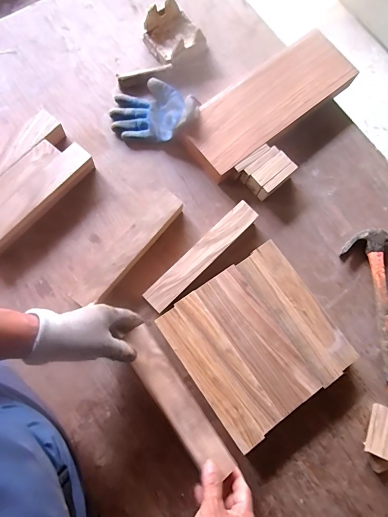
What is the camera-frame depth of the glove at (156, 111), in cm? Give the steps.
Edges: (109, 111), (198, 111)
True span across the view ~ 17.8 cm
Apparent span = 198 - 109 = 89 px
Focal length ~ 340 px
Depth = focal length * true span / apparent span = 340 * 17.8 / 89 = 68.0 cm
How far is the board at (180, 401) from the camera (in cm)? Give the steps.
Edges: (130, 332), (225, 478)
True span across the view ~ 25.9 cm
Apparent span = sqrt((225 - 130)**2 + (478 - 332)**2) = 174 px
Depth = focal length * true span / apparent span = 340 * 25.9 / 174 = 50.6 cm
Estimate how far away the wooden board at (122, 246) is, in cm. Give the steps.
Edges: (174, 195), (77, 304)
True span across the view ~ 26.6 cm
Apparent span = sqrt((174 - 77)**2 + (304 - 195)**2) = 146 px
Depth = focal length * true span / apparent span = 340 * 26.6 / 146 = 61.9 cm
